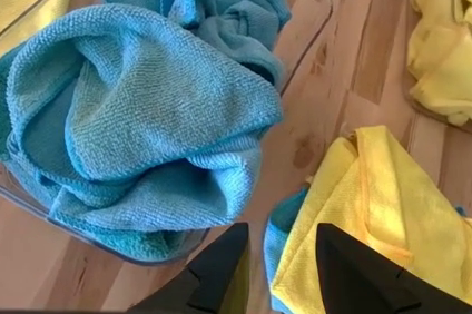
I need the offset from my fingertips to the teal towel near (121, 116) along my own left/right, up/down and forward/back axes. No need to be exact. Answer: Left: 3 inches / up: 1 inch / forward: 3 inches.
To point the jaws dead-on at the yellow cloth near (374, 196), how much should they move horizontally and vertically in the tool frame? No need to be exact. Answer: Aligning the claw with the yellow cloth near (374, 196) in the end effector's frame takes 4 inches to the right and 3 inches down.
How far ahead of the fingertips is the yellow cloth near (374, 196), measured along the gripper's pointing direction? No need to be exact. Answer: Approximately 8 inches.
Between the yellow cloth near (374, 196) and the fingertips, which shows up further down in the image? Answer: In the image, the fingertips appear further down.
